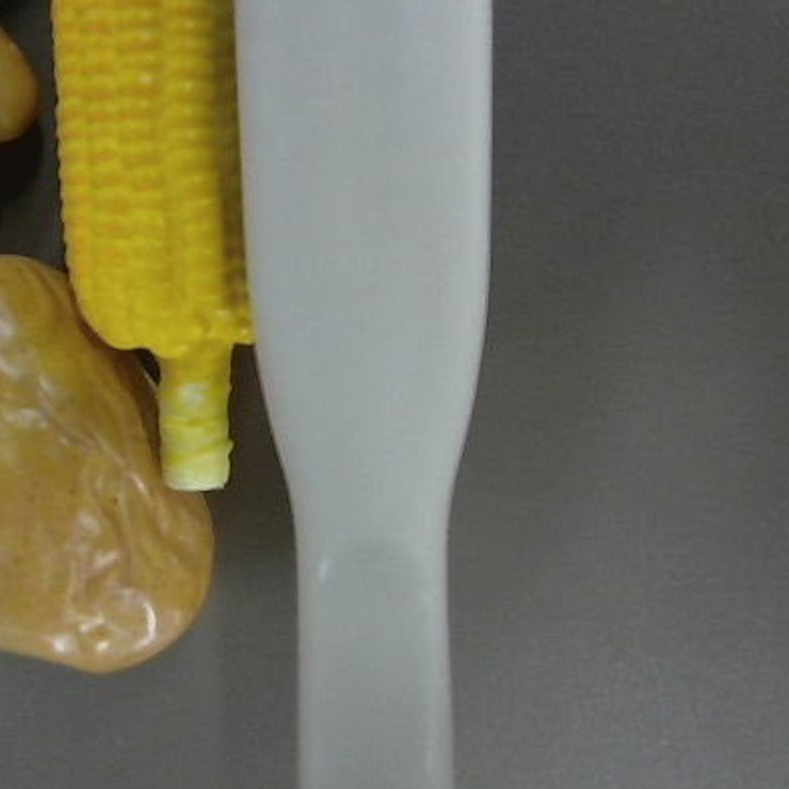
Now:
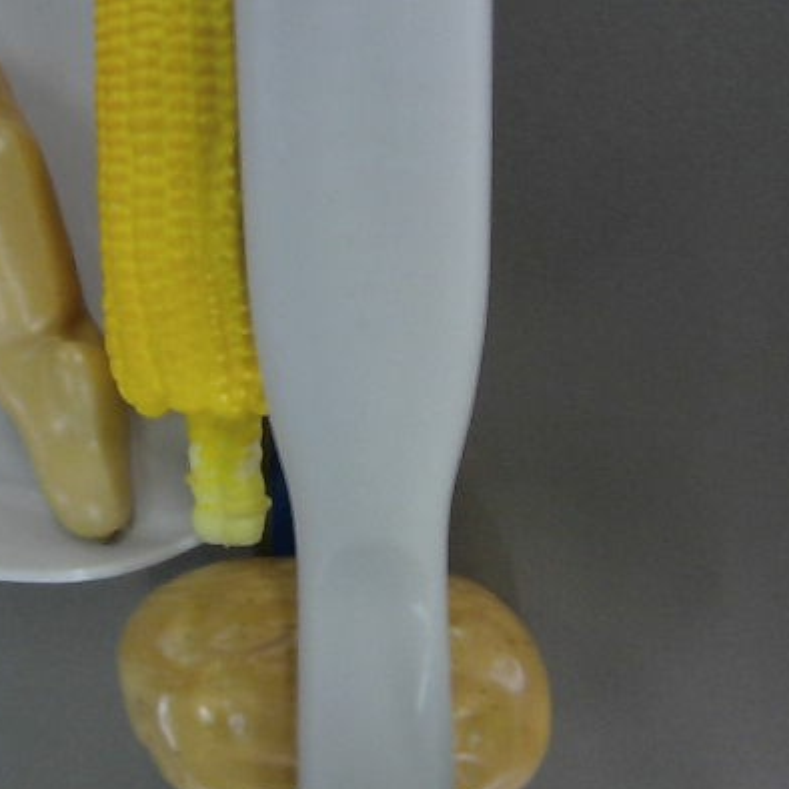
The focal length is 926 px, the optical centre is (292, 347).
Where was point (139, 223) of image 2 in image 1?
moved
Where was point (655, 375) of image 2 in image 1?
hidden
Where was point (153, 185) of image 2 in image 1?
moved
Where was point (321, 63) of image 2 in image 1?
moved
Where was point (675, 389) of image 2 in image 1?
hidden
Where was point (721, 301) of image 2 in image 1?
hidden
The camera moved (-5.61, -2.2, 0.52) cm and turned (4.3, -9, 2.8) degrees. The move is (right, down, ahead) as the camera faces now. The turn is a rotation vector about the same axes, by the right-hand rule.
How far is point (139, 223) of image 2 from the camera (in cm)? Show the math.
Match in image 1: it moved, so can't triangulate
Depth: about 15.4 cm
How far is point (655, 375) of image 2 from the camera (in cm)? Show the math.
Match in image 1: hidden, so can't triangulate
Depth: about 21.0 cm
